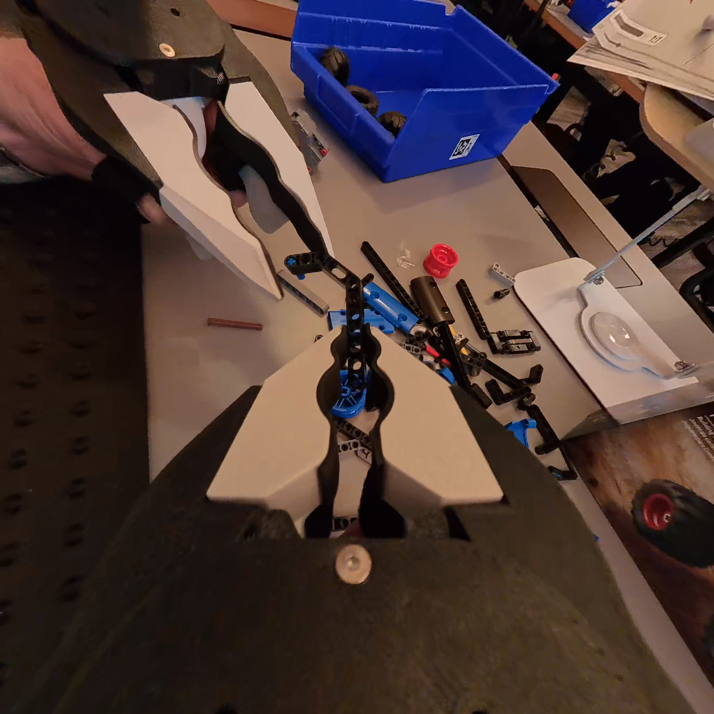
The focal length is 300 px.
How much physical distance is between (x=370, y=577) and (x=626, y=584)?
29.6 cm

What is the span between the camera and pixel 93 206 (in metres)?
0.227

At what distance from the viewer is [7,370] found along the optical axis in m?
0.164

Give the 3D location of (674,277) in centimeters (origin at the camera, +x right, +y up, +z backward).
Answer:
(209.1, 52.5, -197.3)

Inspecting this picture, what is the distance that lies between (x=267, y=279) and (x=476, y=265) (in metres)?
0.284

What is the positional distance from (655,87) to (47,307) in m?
0.465

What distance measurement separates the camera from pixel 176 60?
0.441 feet

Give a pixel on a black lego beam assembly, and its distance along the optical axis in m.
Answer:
[353, 301], 0.144 m

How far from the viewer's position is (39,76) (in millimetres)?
140

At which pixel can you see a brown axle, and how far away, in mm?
(235, 324), 231 mm

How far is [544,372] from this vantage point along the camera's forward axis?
0.988 feet

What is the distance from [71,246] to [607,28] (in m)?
0.469

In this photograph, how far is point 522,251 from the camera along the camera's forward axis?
1.271ft

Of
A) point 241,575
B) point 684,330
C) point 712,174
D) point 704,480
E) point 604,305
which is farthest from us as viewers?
point 684,330

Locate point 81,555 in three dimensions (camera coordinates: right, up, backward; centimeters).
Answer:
(-12.9, -9.3, -14.0)

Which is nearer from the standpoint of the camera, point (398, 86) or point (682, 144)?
point (682, 144)

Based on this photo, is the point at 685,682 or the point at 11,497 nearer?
the point at 11,497

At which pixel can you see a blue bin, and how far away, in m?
(425, 96), 0.286 m

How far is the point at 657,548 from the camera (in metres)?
0.216

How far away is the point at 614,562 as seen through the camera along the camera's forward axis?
229 mm
